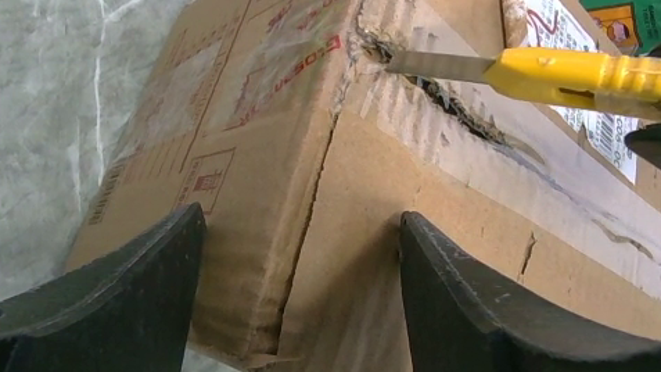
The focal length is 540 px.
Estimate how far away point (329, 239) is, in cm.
13.6
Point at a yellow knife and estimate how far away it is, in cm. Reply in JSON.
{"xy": [650, 89], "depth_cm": 11.0}
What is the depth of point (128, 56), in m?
0.300
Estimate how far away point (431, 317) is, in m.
0.104
